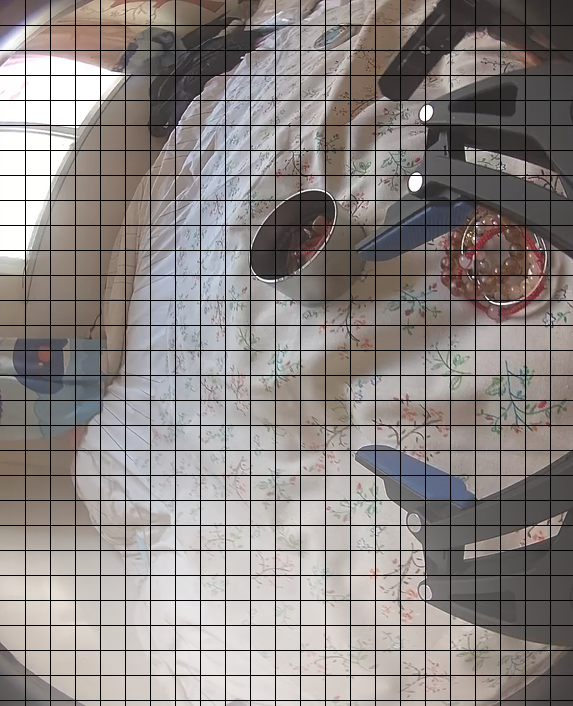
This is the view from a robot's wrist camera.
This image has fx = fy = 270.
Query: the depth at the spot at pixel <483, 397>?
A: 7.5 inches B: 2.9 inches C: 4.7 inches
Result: C
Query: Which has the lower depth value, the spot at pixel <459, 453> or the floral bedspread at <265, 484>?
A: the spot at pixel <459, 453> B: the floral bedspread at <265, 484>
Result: A
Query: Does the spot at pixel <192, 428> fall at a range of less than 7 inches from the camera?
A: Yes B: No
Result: B
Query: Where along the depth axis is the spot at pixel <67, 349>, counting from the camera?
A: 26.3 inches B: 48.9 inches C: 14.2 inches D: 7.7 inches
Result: A
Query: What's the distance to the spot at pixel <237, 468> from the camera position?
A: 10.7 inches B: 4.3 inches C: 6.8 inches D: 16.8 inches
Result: A
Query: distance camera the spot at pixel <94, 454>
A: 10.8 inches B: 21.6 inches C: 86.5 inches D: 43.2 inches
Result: B
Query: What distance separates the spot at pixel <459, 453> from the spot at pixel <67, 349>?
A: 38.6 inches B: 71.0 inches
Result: A
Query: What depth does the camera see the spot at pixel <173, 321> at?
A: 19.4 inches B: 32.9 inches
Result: A
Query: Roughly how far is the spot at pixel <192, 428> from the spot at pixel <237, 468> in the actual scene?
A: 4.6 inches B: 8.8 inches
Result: A
